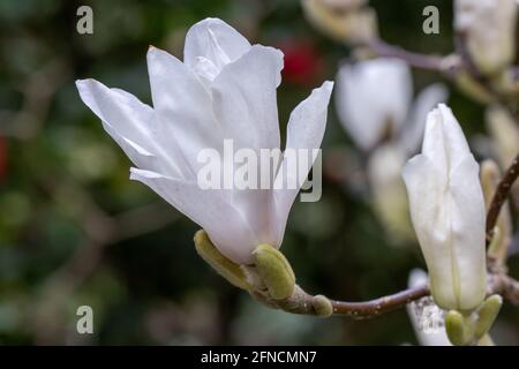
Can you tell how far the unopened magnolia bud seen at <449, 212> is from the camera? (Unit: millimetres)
464
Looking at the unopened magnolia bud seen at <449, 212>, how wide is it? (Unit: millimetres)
22
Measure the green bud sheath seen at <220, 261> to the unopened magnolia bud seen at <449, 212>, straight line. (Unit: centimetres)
7.2
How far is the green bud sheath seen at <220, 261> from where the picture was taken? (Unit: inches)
18.0
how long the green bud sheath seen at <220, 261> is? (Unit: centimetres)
2.3
